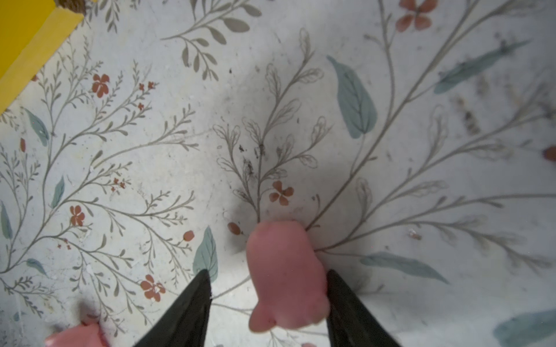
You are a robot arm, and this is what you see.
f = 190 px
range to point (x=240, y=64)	0.095m
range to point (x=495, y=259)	0.077m
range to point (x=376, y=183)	0.085m
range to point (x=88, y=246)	0.142m
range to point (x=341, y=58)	0.083m
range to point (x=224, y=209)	0.108m
